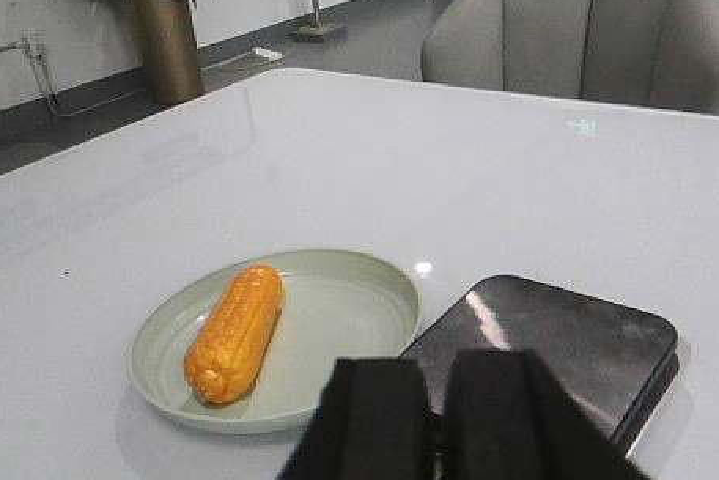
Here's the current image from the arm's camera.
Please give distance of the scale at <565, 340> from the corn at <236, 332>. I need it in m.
About 0.21 meters
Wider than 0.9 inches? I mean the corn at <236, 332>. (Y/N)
Y
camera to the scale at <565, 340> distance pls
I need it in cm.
About 46 centimeters
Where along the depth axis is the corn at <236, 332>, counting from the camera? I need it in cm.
About 49 centimeters
